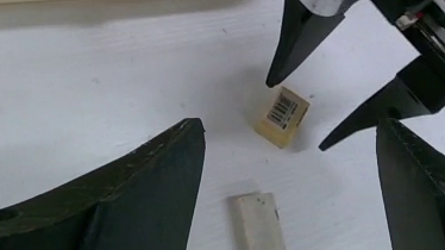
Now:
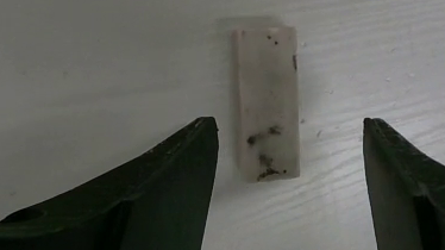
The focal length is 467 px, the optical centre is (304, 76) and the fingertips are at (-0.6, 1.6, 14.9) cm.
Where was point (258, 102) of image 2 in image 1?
[259, 242]
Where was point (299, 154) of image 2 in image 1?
out of view
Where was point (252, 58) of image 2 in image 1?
[251, 214]
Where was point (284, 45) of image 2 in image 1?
[268, 204]
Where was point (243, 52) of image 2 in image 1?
[244, 211]
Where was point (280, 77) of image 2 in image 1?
[269, 224]
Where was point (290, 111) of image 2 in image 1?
[280, 246]
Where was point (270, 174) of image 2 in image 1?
out of view
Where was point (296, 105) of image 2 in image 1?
[284, 244]
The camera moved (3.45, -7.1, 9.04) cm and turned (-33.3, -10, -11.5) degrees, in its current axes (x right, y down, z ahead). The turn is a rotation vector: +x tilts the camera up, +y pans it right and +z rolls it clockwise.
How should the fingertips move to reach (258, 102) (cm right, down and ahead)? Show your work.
Same point in image 1: (259, 242)
Lens distortion: small
With the camera's turn undone = (259, 242) rotated by (33.3, 10, 11.5) degrees = (339, -41)
Shift in y = -41 - 102 = -143 px
Pixels from centre = -41 - 76 = -117 px
Depth = (focal length * move down - pixels from centre * move ahead) / shift = (467 * (-7.1) - (-117) * 9.04) / (-143) = (-3315.7 - (-1057.68)) / (-143) = -2258.02 / (-143) = 15.8 cm
Right of the camera = (x - centre x) * depth / focal length = (258 - 304) * 15.8 / 467 = -1.6 cm
Down from the camera = (y - centre y) * depth / focal length = (102 - 76) * 15.8 / 467 = 0.9 cm
From the fingertips = (right, down, depth) - fingertips = (-1.6, 0.9, 15.8) - (-0.6, 1.6, 14.9) = (-1.0, -0.7, 0.9) cm
Between the fingers? maybe
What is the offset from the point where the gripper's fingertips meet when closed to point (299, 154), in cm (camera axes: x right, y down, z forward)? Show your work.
Same point in image 1: out of view, so can't triangulate
Estimated depth: about 16.5 cm
Right of the camera = (x - centre x) * depth / focal length = (299 - 304) * 16.5 / 467 = -0.2 cm
Down from the camera = (y - centre y) * depth / focal length = (154 - 76) * 16.5 / 467 = 2.8 cm
From the fingertips = (right, down, depth) - fingertips = (-0.2, 2.8, 16.5) - (-0.6, 1.6, 14.9) = (0.4, 1.2, 1.6) cm
Between the fingers? no
